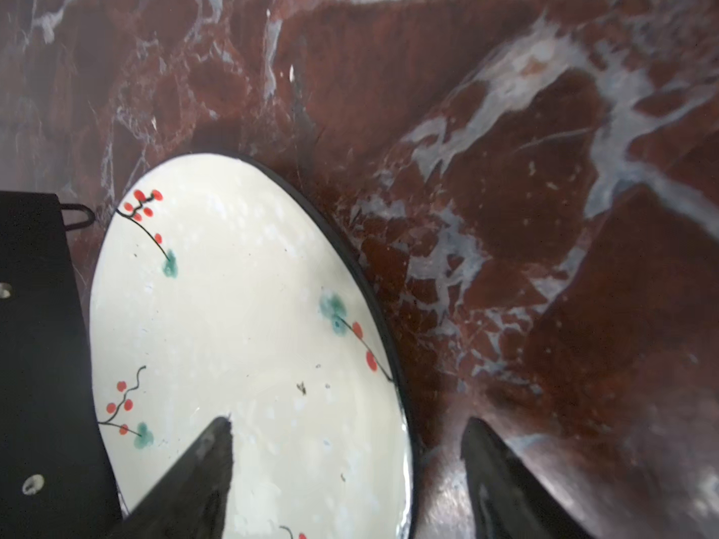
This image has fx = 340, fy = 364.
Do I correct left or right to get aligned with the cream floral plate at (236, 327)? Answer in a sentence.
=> For alignment with the cream floral plate at (236, 327), the direction of travel is left.
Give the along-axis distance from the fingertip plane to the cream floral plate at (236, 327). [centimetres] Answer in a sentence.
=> The axial distance from the jaws to the cream floral plate at (236, 327) is 5.9 centimetres.
